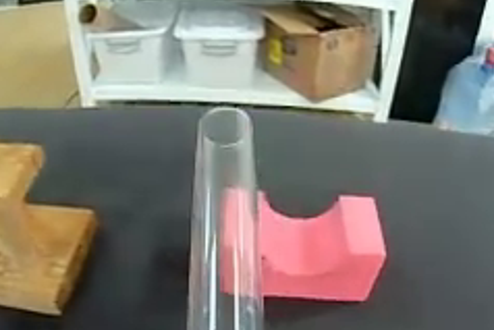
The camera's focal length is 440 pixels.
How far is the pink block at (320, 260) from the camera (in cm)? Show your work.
Actual span ≈ 4.7 cm
Edge pixels: (320, 299), (322, 212)
Span in pixels = sqrt((322 - 320)^2 + (299 - 212)^2) = 87 px
Distance = focal length * actual span / span in pixels = 440 * 4.7 / 87 = 23.8 cm
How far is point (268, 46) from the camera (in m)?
1.521
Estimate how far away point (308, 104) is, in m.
1.532
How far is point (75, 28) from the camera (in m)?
1.355
